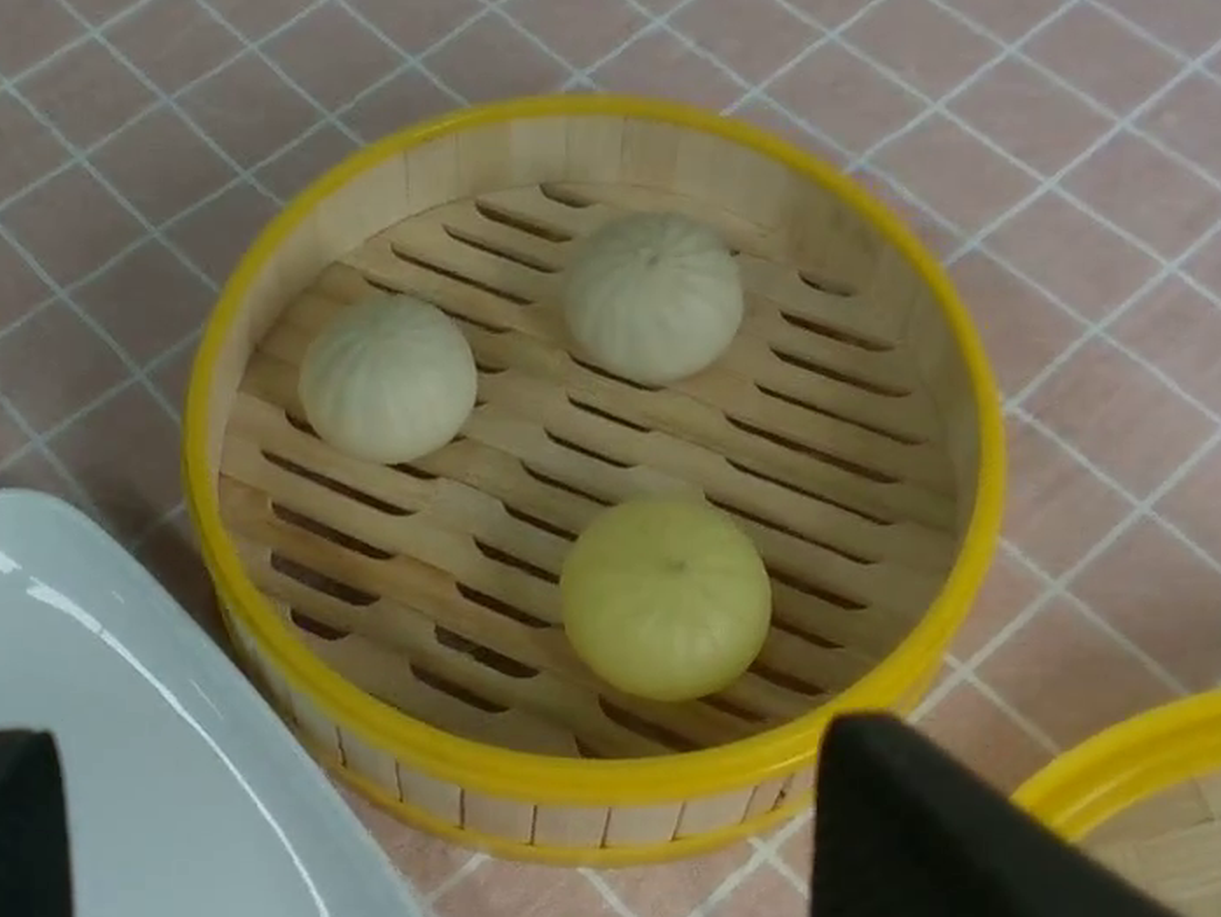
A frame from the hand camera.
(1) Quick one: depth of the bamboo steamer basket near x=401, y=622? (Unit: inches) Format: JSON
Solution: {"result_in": 17.5}
